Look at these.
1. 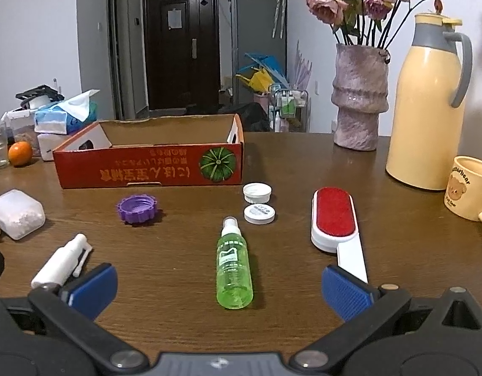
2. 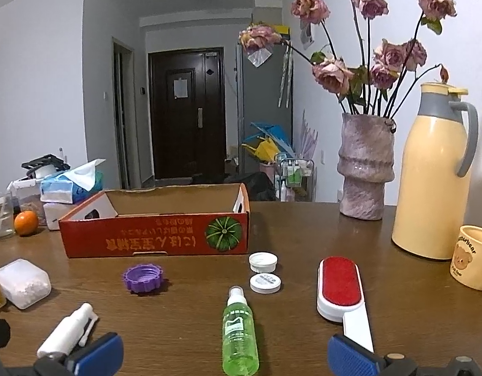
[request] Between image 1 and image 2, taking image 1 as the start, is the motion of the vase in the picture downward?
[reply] yes
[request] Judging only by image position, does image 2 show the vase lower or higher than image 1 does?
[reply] lower
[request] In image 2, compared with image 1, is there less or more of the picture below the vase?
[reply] less
